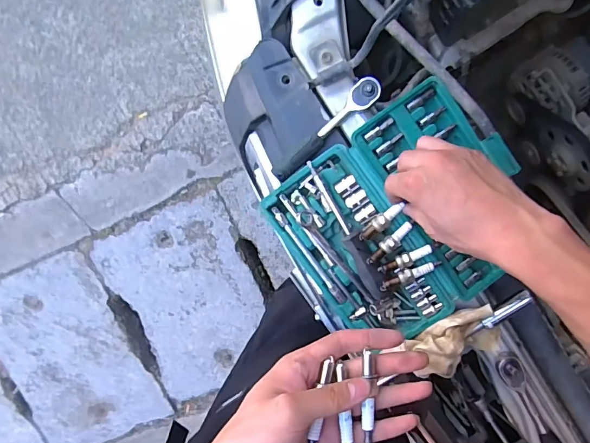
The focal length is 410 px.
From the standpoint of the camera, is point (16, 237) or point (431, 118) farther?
point (16, 237)

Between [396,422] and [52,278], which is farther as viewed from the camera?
[52,278]

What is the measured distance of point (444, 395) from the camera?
0.53m

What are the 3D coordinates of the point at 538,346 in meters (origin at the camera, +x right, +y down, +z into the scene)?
(0.324, 0.165, 0.484)

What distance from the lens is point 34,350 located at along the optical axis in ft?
5.79

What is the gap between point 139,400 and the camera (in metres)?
1.71

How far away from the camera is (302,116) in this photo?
0.48 meters

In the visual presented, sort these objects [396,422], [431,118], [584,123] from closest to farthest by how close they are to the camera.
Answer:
[396,422] → [431,118] → [584,123]

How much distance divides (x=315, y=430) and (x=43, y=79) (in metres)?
1.69

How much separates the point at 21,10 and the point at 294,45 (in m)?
1.56

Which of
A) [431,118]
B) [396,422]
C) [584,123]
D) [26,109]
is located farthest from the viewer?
[26,109]

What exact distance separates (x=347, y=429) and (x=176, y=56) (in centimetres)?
150.6

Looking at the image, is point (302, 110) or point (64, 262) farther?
point (64, 262)

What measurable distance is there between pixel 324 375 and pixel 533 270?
18.7cm

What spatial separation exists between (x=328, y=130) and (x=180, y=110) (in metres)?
1.17

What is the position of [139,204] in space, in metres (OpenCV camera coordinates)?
(-0.525, -0.053, 1.593)

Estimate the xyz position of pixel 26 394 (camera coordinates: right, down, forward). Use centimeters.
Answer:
(-102.3, 69.2, 181.4)

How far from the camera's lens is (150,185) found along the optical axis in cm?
158.1

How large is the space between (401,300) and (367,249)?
0.248 feet

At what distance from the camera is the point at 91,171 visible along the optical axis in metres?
1.62

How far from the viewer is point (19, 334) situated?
178.2cm

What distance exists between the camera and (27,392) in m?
1.81

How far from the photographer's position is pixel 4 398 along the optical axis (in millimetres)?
1811
